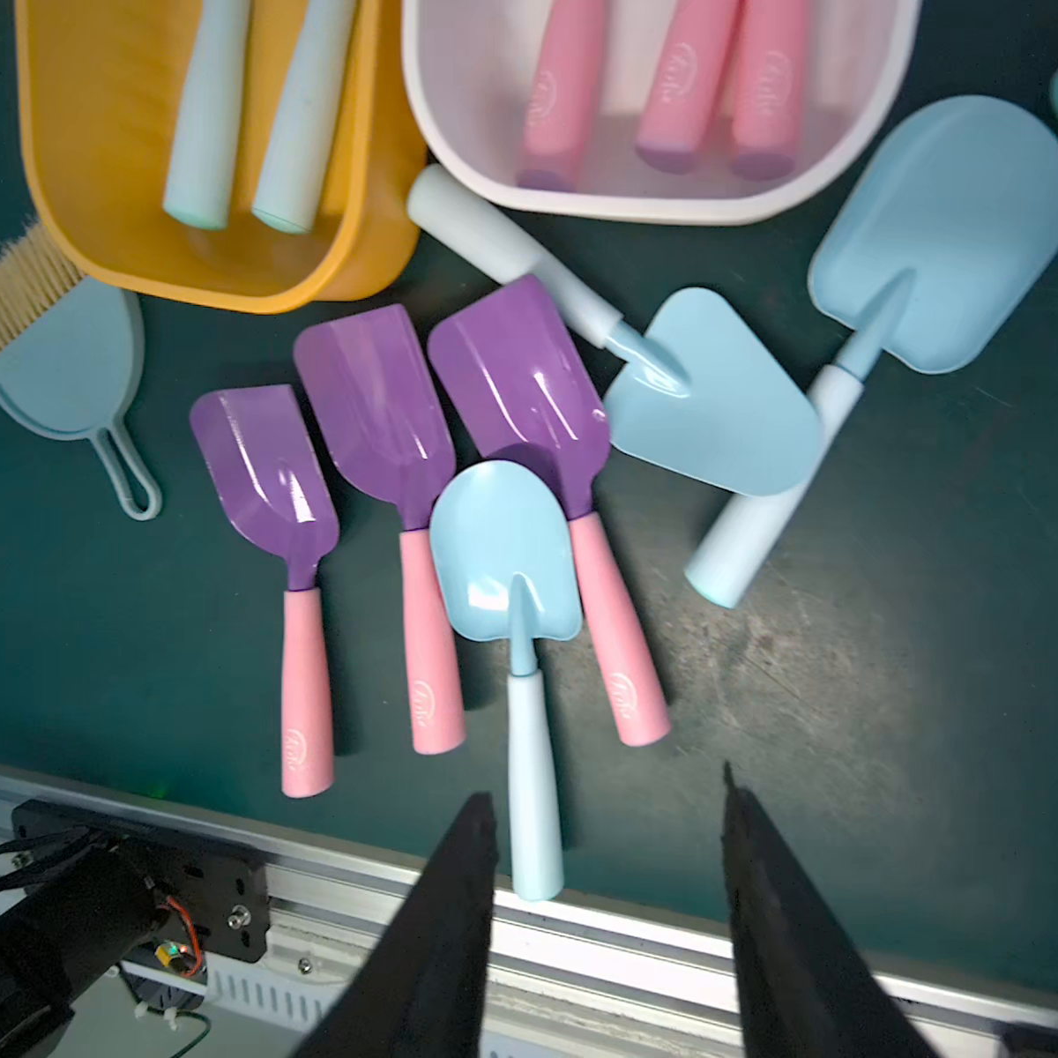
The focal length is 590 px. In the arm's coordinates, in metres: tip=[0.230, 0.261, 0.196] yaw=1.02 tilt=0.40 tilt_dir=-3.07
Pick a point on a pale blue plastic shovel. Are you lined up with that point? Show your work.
Pale blue plastic shovel: at (501, 526)
Spot straight below the gripper: (694, 576)
Error right in the image ≈ -0.092 m
Error up in the image ≈ 0.013 m
Image right, in the arm's axes = (cos(yaw), sin(yaw)) = (cos(1.02), sin(1.02)) = (0.523, 0.852)
Image up, in the arm's axes = (-sin(yaw), cos(yaw)) = (-0.852, 0.523)
Move = error right · image right + error up · image up = -0.092 · (0.523, 0.852) + 0.013 · (-0.852, 0.523) = (-0.059, -0.072) m
Goal = tip + move = (0.230, 0.261) + (-0.059, -0.072) = (0.171, 0.189) m
Distance to move = √((-0.059)² + (-0.072)²) = 0.093 m
Lined up (within 0.02 m)? 0.093 ≥ 0.02, so no
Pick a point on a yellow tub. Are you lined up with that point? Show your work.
Yellow tub: at (100, 53)
Spot straight below the gripper: (694, 576)
Error right in the image ≈ -0.268 m
Error up in the image ≈ 0.210 m
Image right, in the arm's axes = (cos(yaw), sin(yaw)) = (cos(1.02), sin(1.02)) = (0.523, 0.852)
Image up, in the arm's axes = (-sin(yaw), cos(yaw)) = (-0.852, 0.523)
Move = error right · image right + error up · image up = -0.268 · (0.523, 0.852) + 0.210 · (-0.852, 0.523) = (-0.319, -0.119) m
Goal = tip + move = (0.230, 0.261) + (-0.319, -0.119) = (-0.089, 0.142) m
Distance to move = √((-0.319)² + (-0.119)²) = 0.340 m
Lined up (within 0.02 m)? 0.340 ≥ 0.02, so no
